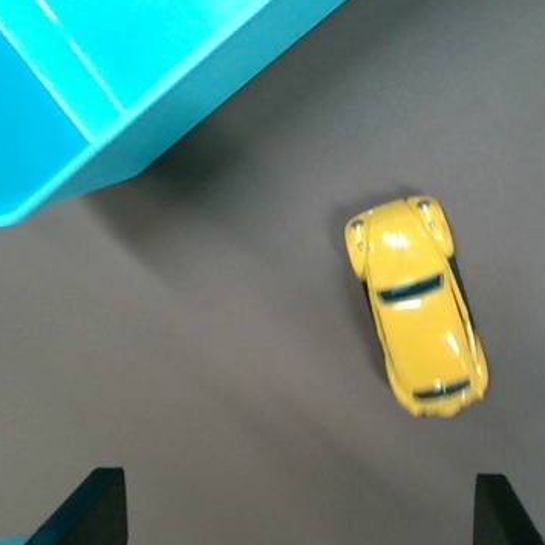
In this camera frame, is the turquoise bin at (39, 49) above or below where the gripper is pointing, i.e. should it move up or down?
Options: up | down
=> up
I need the approach-axis distance from the fingertips to the turquoise bin.
Options: 3.3 inches | 5.0 inches
=> 5.0 inches
Robot, is the yellow beetle car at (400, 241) under 7 inches from your finger tips?
Options: Yes | No
=> Yes
Compute the lateral displacement of the turquoise bin from the center of the fingertips.
Options: 5.2 inches right | 5.2 inches left
=> 5.2 inches left
